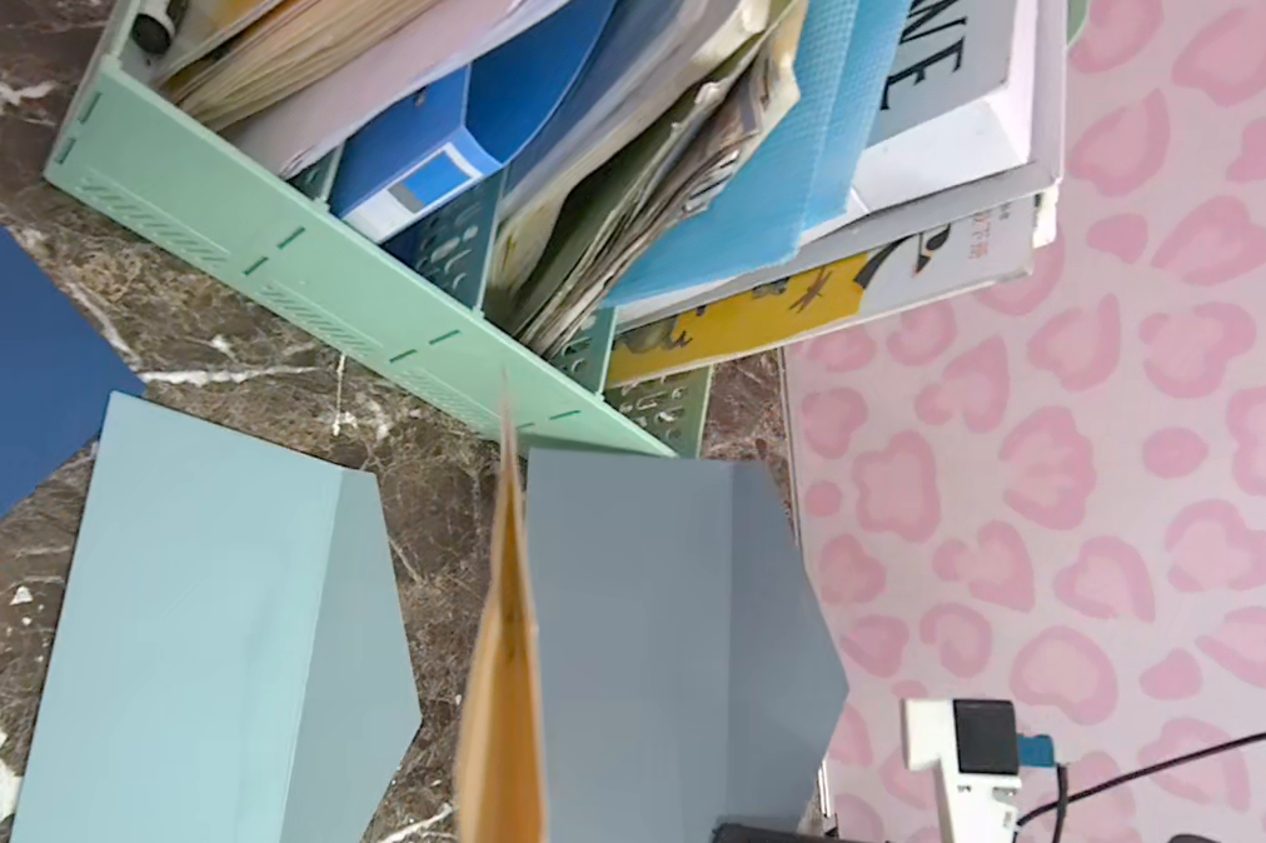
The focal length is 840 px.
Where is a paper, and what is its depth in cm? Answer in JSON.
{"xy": [230, 694], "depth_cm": 37.8}
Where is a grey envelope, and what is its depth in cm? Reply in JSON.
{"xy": [681, 627], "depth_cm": 43.1}
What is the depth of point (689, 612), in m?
0.43
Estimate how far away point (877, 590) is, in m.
0.75
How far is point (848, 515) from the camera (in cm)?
76.8
